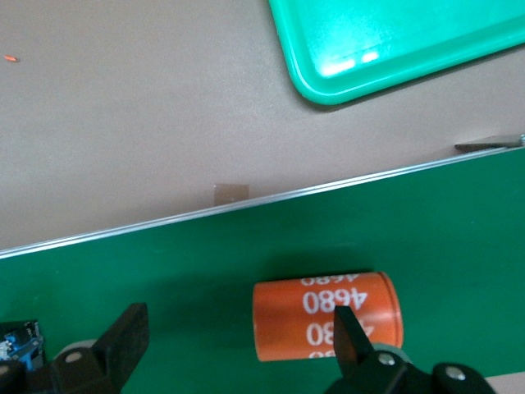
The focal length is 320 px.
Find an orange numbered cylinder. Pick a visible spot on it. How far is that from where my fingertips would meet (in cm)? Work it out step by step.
Where the fingertips would meet: at (243, 313), depth ≈ 16.4 cm
Orange numbered cylinder: at (292, 309), depth ≈ 17.8 cm
Forward = object depth - fingertip depth = 17.8 - 16.4 = 1.4 cm
Right of the fingertips ≈ 2.6 cm
Down from the fingertips ≈ 0.3 cm
Total distance = √(forward² + right² + down²) = √(1.4² + 2.6² + 0.3²) = 3.0 cm
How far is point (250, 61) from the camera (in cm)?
25.3
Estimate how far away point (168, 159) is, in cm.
26.9
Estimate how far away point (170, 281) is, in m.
0.211
